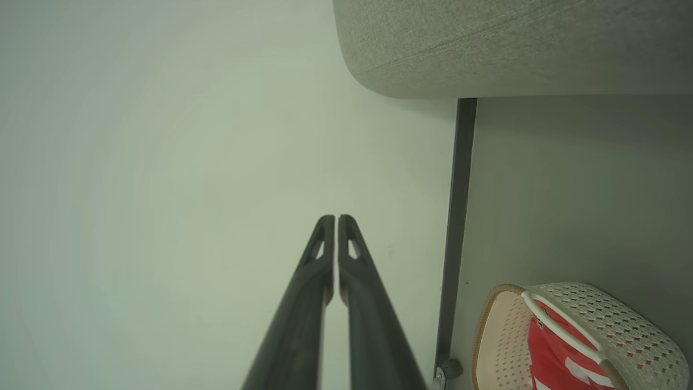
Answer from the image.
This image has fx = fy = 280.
> Looking at this photo, is the spot at (x=53, y=79) or the spot at (x=173, y=258) farther from where the picture was taken?
The spot at (x=173, y=258).
> How far from the camera would you say the spot at (x=592, y=86) is in centimeters?
About 17.6 cm.
> What's the camera depth reading for the spot at (x=158, y=254) in centimeters?
About 57.4 cm.
> Between the spot at (x=173, y=258) and the spot at (x=172, y=305), how far is it in centimeters?
About 12.4 cm.
> Would you say the spot at (x=172, y=305) sits under 120 cm away from the camera? Write 1 for yes and 0 for no.
1
